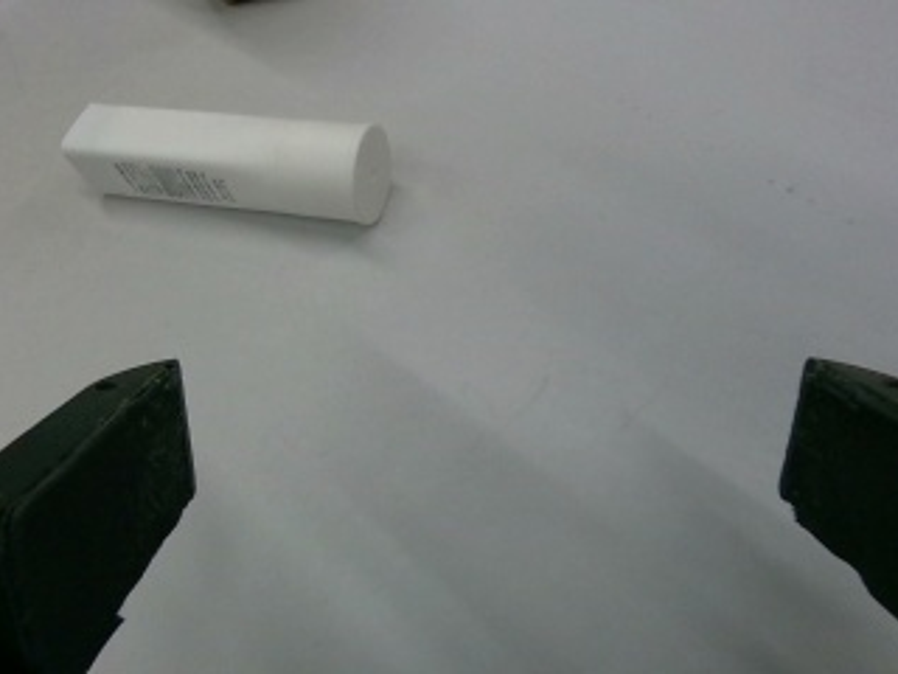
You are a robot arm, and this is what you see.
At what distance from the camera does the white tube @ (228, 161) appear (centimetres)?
15.2cm.
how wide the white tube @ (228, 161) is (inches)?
0.9in.
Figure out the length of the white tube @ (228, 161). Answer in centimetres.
9.1cm.
